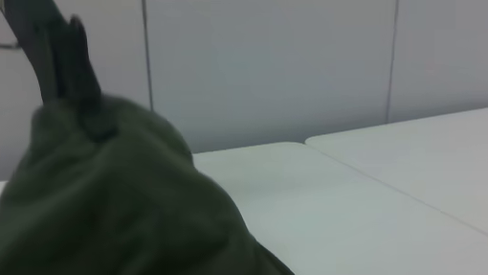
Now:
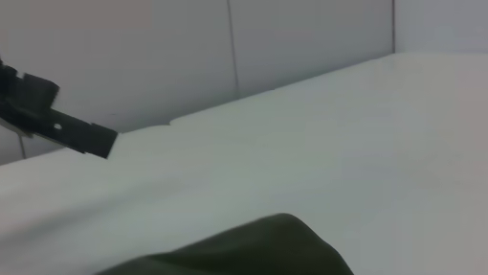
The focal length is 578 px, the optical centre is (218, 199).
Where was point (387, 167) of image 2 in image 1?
out of view
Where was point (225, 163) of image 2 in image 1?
[357, 212]
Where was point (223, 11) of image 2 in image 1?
[388, 27]
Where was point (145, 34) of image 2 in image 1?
[299, 45]
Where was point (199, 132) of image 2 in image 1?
[335, 162]
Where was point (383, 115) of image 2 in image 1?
out of view
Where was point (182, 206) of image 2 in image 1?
[299, 262]
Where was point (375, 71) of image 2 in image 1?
out of view
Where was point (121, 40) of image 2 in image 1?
[271, 49]
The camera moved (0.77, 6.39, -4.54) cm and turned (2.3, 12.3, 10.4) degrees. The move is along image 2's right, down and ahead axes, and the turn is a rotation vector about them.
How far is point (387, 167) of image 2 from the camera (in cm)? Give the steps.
Same point in image 1: out of view, so can't triangulate
Estimated depth ≈ 57.1 cm
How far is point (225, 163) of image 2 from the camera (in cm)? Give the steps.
Same point in image 1: (357, 212)
Lens distortion: small
Without the rotation = (357, 212) rotated by (-2.3, -12.3, -10.4) degrees = (233, 221)
Disparity in y = 221 - 163 = 58 px
Pixels from centre = 221 - 199 = 22 px
Depth = (focal length * move down - pixels from centre * move ahead) / disparity = (578 * 6.39 - 22 * (-4.54)) / 58 = (3693.42 - (-99.88)) / 58 = 3793.3 / 58 = 65.4 cm
